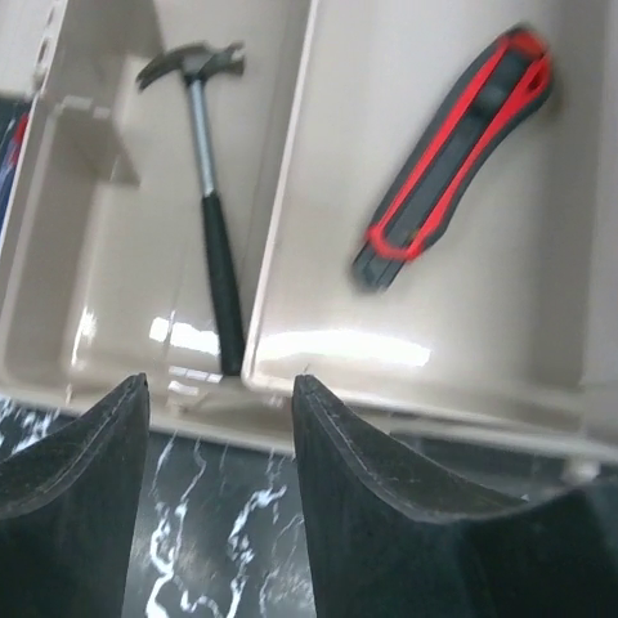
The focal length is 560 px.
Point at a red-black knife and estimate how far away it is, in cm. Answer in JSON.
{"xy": [452, 155], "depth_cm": 26.6}
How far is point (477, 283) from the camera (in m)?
0.271
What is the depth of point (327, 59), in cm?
28.7
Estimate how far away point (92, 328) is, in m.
0.391
